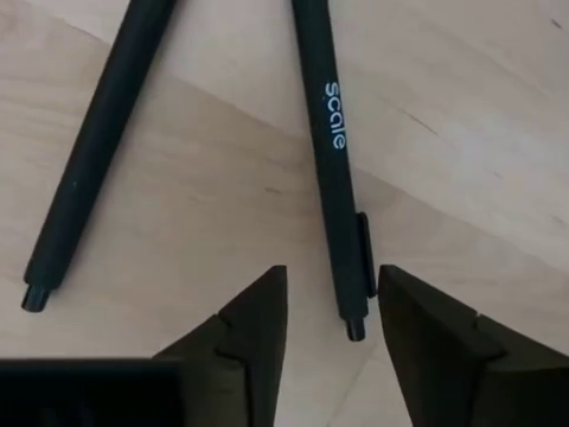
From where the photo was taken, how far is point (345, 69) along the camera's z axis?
0.384ft

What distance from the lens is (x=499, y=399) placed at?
51 mm

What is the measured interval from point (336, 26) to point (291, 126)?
0.106ft

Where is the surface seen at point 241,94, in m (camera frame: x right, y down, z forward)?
(-0.013, -0.036, 0.116)

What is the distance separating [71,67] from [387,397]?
160 mm

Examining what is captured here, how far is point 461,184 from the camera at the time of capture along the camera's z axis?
0.131m

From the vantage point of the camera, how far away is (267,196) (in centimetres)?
12.5

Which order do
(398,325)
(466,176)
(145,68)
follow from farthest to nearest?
(466,176), (145,68), (398,325)

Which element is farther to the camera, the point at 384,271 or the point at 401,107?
the point at 401,107

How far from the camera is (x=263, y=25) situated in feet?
0.365

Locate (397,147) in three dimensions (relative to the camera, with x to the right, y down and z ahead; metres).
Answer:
(0.038, -0.022, 0.125)

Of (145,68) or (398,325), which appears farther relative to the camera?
(145,68)

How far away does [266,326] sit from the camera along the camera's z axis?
2.80 inches

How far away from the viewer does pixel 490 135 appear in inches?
5.03

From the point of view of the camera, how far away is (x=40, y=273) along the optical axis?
11.6cm

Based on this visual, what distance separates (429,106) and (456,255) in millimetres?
55

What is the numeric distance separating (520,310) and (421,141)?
8.2cm

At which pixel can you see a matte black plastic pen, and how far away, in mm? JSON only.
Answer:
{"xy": [331, 141], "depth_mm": 117}
